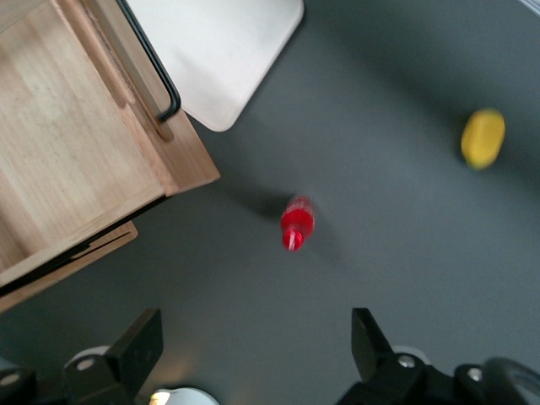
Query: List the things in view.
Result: Wooden drawer unit, black handle, white panel, red bottle, yellow object, round whitish object, black gripper parts
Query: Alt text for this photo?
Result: A robot gripper's view of a grey surface with a wooden drawer unit and a few small objects.
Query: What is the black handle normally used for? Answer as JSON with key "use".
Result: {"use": "pulling something open or shut"}
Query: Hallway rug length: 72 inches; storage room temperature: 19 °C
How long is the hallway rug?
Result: The hallway rug is 72 inches long.
Query: Depth to the point at column 187, row 278, please. (Unit: millimetres)
Result: Estimated at 677 mm.
